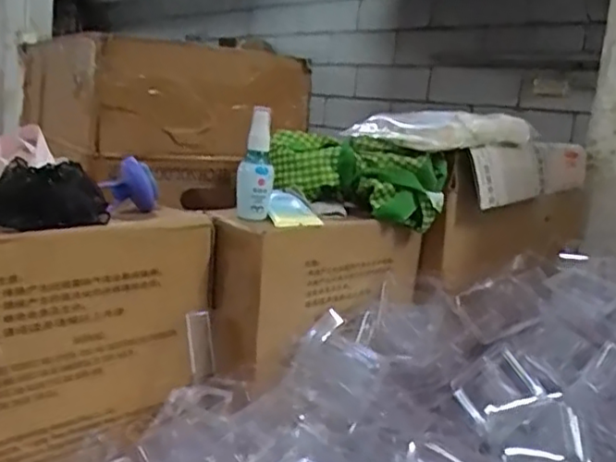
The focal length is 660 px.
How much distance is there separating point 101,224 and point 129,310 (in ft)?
0.301

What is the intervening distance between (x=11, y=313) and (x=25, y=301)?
0.58 inches

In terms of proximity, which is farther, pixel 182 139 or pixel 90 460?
pixel 182 139

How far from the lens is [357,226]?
0.775 metres

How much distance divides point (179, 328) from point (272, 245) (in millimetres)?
131

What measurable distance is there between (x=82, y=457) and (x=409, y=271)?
442 mm

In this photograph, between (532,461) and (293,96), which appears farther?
(293,96)

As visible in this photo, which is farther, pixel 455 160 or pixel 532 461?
pixel 455 160

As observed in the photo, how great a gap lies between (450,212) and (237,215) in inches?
11.43

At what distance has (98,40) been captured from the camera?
846mm

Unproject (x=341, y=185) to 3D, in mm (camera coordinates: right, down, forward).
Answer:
(43, -58, 828)

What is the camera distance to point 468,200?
84.7cm

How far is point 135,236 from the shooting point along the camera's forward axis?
63.6 cm

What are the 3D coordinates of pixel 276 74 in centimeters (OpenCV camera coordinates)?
(-4.9, -24.0, 100.2)

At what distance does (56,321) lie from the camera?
59.3 centimetres

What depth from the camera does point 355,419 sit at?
63.3cm

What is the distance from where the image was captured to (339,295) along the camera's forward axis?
0.762m

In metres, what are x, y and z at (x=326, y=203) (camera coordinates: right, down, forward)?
(0.025, -0.036, 0.857)

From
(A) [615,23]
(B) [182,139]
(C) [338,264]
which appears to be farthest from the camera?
(A) [615,23]

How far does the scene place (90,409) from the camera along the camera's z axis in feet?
2.083

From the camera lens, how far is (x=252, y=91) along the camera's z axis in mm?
1046

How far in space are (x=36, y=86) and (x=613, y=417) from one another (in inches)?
41.94

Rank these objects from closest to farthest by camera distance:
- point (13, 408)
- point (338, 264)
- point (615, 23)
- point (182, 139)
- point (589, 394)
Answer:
1. point (13, 408)
2. point (589, 394)
3. point (338, 264)
4. point (182, 139)
5. point (615, 23)
